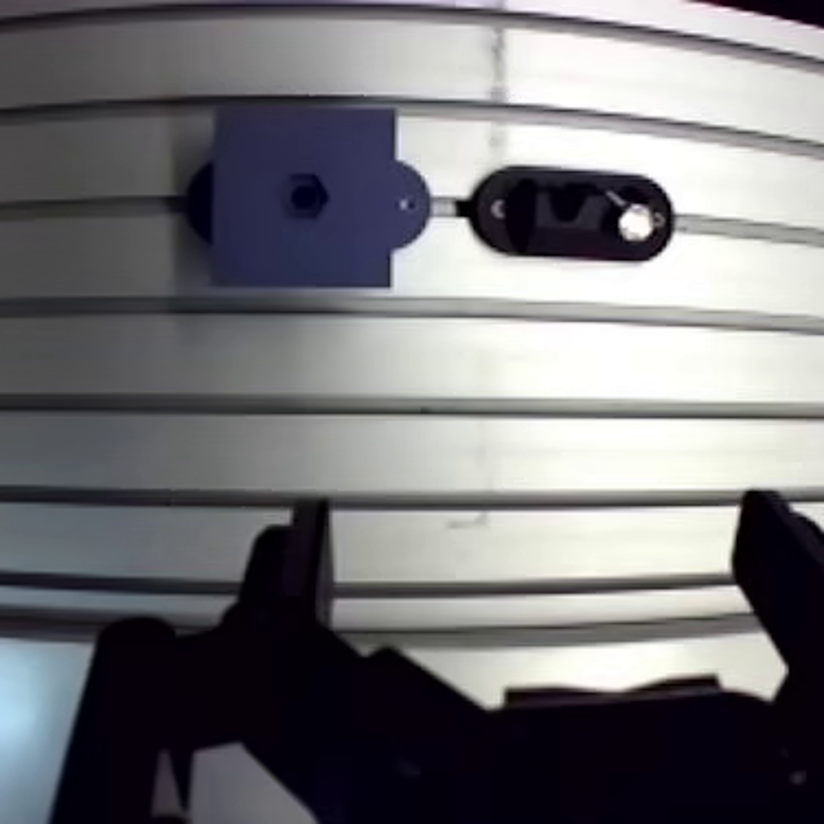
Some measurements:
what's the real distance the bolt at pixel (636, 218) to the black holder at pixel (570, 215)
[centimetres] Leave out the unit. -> 3.1
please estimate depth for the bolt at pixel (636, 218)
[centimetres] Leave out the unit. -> 36.0
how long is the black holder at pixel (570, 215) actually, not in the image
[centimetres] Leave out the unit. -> 11.0
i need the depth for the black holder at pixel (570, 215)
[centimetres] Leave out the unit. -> 37.5
